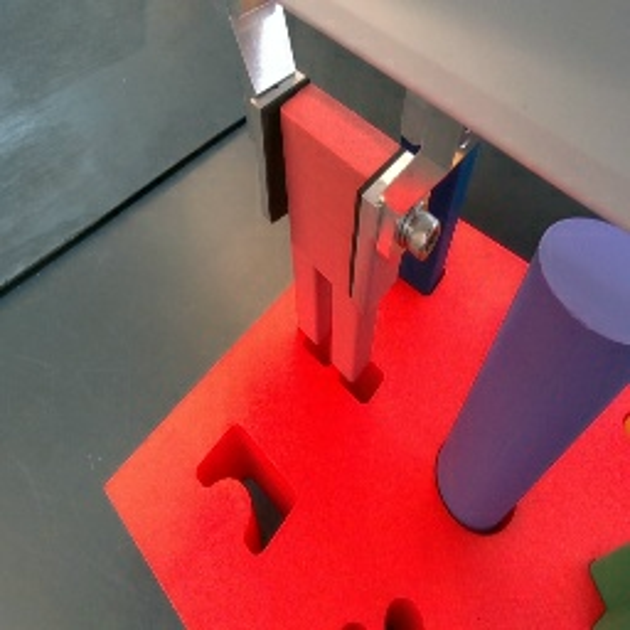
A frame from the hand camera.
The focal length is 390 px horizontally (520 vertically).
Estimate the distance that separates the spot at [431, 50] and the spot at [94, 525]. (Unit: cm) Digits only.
23.3

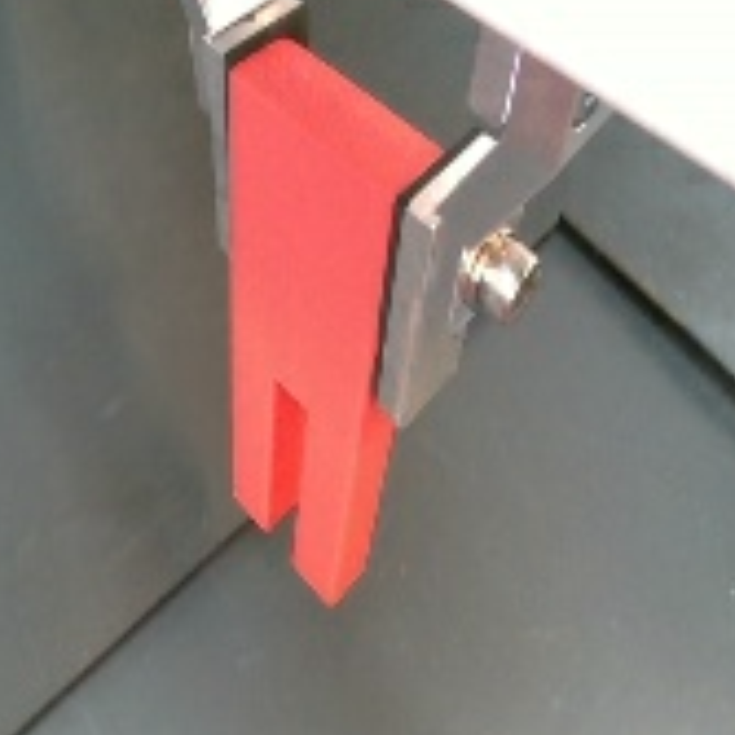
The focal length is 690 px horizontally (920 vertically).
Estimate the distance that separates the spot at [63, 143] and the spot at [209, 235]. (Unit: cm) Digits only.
4.9

